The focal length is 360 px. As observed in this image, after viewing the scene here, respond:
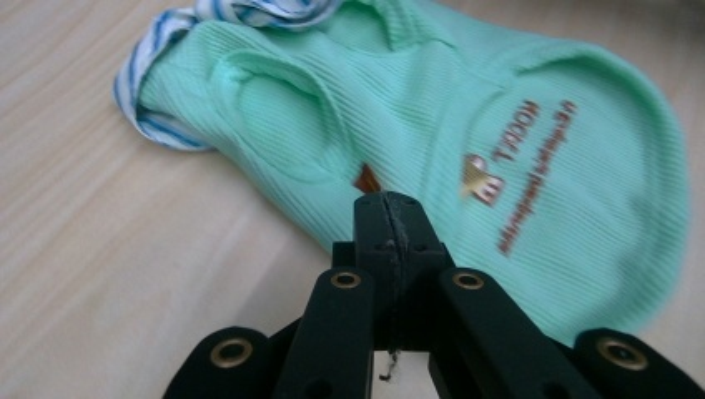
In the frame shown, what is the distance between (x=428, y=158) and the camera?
0.536 feet

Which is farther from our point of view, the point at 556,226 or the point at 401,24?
the point at 401,24

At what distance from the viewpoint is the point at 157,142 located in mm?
166

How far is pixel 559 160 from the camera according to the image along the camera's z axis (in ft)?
0.581

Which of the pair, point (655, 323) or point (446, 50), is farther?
point (446, 50)

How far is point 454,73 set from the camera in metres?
0.189

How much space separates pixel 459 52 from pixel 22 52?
0.746 ft

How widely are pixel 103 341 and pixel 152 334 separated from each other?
0.017 meters

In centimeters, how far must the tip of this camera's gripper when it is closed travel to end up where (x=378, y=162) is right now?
4.9

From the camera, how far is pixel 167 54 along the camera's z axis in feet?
0.524

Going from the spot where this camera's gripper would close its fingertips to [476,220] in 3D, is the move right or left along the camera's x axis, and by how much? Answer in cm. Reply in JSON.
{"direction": "right", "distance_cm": 4.6}

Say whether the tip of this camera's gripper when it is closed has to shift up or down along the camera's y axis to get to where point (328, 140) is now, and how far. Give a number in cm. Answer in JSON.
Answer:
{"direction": "up", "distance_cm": 3.5}

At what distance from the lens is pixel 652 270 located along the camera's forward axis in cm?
15.8

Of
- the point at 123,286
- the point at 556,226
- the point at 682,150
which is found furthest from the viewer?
the point at 682,150

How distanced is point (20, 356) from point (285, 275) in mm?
97

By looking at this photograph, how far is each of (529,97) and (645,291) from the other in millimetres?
106

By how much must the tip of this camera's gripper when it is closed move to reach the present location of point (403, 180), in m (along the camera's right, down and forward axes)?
(0.012, -0.016, 0.041)

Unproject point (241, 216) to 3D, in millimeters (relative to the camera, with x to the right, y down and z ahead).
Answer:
(-48, 7, 155)

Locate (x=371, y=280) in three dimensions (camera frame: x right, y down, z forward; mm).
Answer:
(4, 16, 72)

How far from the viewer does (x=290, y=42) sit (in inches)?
6.96

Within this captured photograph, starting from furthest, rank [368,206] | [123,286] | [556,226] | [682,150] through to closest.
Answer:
[682,150], [556,226], [123,286], [368,206]

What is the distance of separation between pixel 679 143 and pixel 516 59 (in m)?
0.093

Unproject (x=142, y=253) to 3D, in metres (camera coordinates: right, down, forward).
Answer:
(-0.086, 0.022, 0.146)

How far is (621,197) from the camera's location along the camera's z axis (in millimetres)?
172

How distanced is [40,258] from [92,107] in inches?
2.91

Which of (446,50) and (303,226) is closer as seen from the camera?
(303,226)

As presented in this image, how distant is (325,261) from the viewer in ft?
0.490
